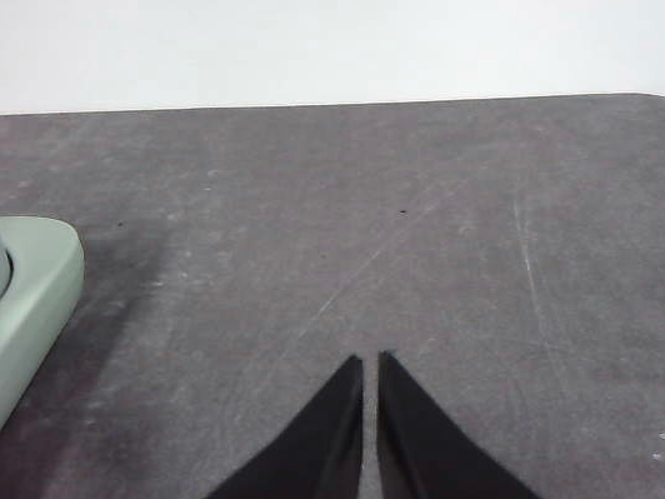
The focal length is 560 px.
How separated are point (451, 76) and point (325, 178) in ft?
0.896

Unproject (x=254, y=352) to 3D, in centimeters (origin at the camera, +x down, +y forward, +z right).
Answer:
(5.8, 32.5, -4.4)

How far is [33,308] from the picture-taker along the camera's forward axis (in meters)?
0.281

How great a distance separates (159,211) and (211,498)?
1.399ft

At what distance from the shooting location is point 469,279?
0.375 m

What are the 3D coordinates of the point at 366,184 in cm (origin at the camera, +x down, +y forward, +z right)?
(-5.9, 50.8, 3.1)

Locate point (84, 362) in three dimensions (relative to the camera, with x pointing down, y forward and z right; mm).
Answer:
(62, 324, -137)

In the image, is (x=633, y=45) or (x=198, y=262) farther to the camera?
(x=633, y=45)

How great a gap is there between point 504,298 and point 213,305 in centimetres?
18.6

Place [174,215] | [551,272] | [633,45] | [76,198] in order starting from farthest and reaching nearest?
[633,45]
[76,198]
[174,215]
[551,272]

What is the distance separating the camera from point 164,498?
250 mm

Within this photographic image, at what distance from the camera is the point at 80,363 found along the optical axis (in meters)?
0.324

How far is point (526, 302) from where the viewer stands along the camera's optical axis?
353 millimetres

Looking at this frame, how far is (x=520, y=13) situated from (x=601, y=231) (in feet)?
1.154

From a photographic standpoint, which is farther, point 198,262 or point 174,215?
point 174,215

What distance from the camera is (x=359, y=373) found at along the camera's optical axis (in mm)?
112

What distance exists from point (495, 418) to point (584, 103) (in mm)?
547

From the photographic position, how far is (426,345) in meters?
0.323

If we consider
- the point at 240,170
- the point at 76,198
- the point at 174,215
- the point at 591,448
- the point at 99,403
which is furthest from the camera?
the point at 240,170

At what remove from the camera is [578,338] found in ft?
1.056

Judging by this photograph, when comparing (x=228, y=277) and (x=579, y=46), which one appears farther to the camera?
(x=579, y=46)

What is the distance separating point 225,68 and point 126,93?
125 millimetres

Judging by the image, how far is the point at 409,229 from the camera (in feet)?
1.431
